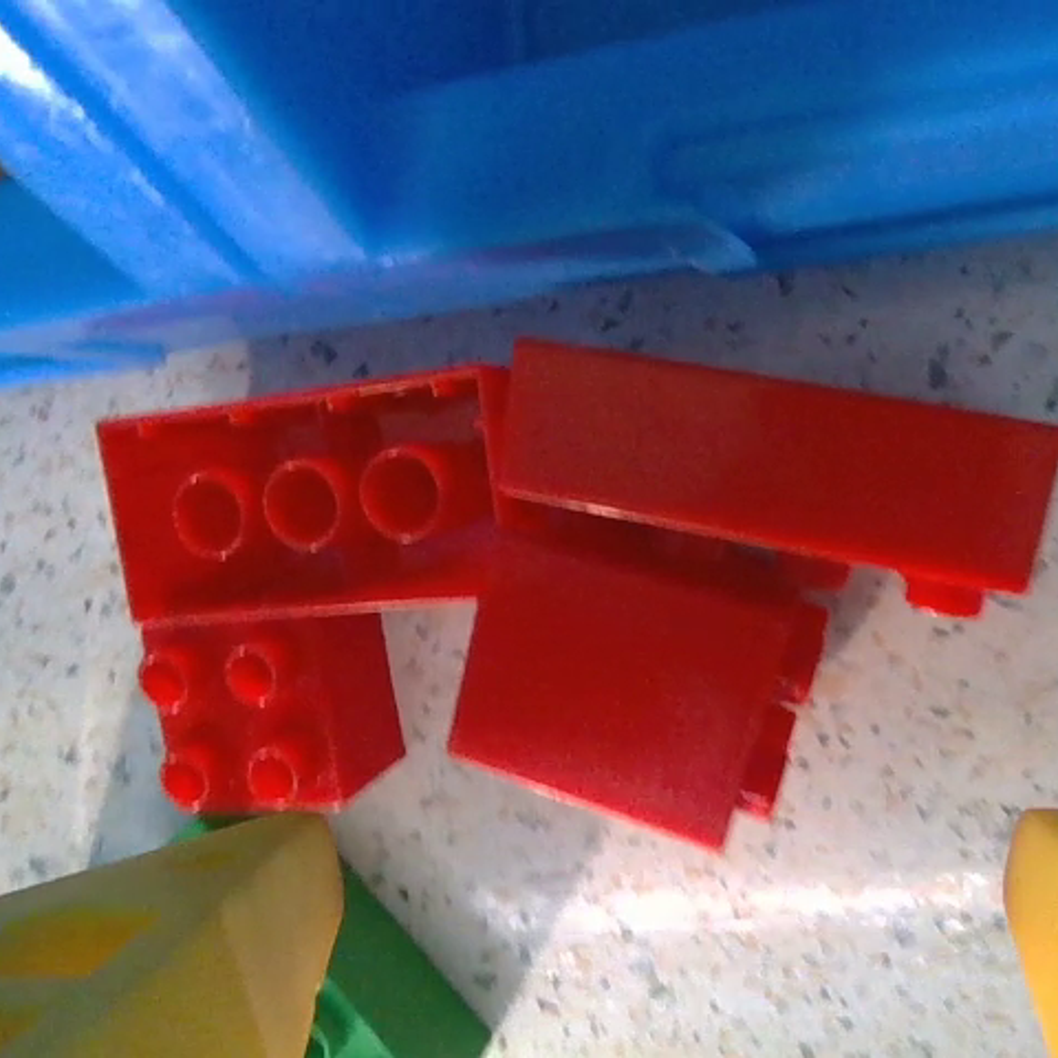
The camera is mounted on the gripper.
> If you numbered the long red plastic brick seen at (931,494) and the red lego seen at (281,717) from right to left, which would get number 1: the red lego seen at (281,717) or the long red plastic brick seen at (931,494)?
the long red plastic brick
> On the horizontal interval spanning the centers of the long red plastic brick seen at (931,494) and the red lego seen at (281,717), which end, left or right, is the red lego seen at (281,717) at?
left
